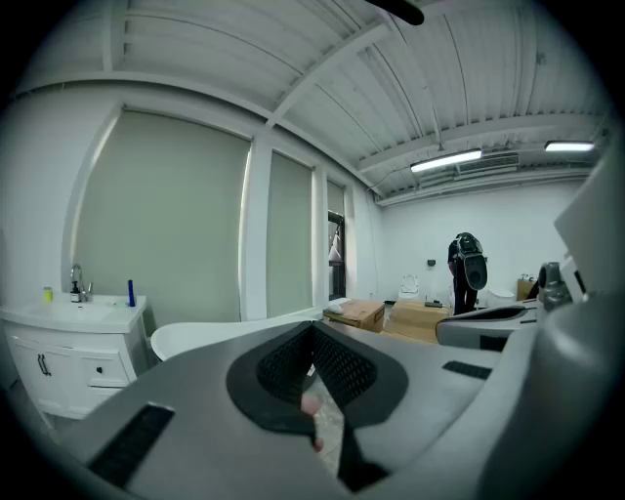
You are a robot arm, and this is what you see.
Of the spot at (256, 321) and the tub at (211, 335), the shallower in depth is the tub at (211, 335).
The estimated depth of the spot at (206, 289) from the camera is 1.16 metres.
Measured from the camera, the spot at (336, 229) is 2.80 metres away.
